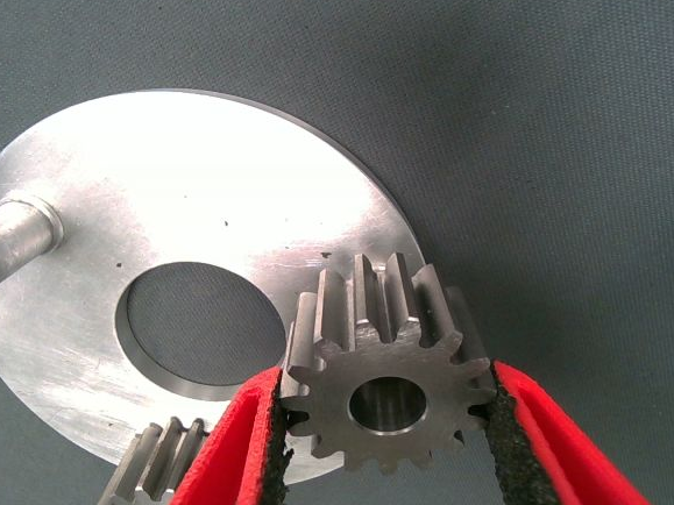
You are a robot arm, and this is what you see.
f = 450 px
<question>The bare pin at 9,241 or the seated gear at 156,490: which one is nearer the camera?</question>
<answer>The bare pin</answer>
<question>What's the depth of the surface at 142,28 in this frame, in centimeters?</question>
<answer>10.4 cm</answer>
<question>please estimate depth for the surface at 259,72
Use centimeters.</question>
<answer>10.7 cm</answer>
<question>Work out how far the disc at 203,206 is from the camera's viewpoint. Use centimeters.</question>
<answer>11.4 cm</answer>
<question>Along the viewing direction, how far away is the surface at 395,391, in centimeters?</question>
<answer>9.3 cm</answer>
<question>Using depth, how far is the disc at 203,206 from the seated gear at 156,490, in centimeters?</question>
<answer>8.2 cm</answer>
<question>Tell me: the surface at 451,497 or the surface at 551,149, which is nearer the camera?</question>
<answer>The surface at 551,149</answer>
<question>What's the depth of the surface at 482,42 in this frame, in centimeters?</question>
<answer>10.2 cm</answer>
